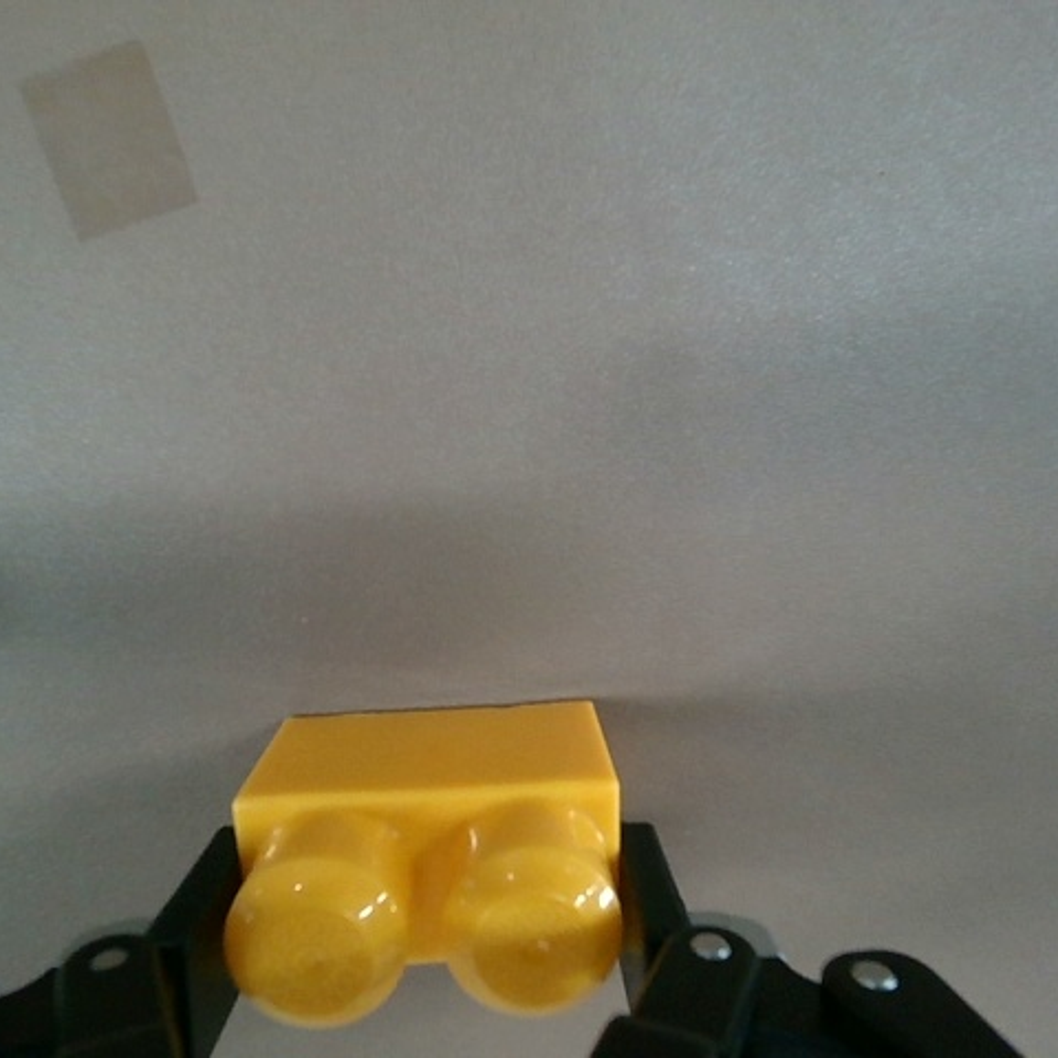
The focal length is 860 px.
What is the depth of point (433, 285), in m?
0.160
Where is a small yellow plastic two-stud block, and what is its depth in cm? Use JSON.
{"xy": [433, 836], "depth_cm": 13.8}
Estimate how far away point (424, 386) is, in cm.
16.3
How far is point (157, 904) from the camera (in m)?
0.176
